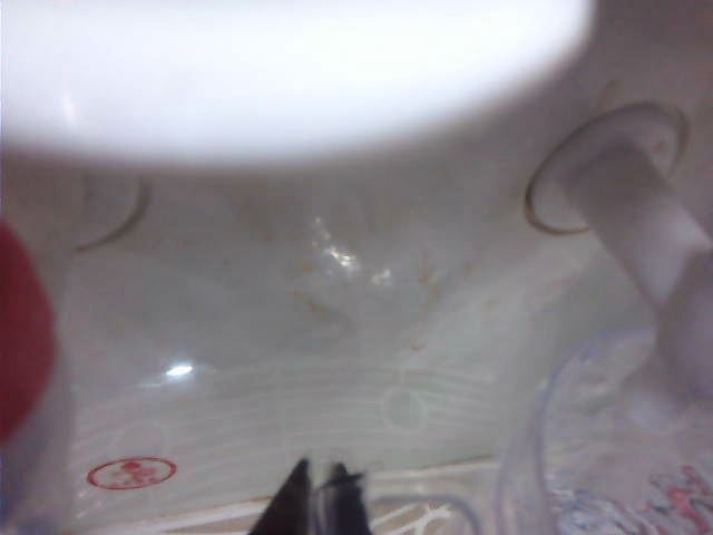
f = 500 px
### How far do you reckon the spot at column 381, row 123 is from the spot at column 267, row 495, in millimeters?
165 millimeters

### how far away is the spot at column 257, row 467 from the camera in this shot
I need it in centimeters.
17.6 centimeters

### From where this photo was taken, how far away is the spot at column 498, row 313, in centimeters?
13.6 centimeters

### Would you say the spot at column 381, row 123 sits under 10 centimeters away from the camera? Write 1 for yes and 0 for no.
1

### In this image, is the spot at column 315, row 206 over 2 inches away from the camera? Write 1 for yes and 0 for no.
1

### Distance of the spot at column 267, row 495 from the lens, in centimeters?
19.7 centimeters

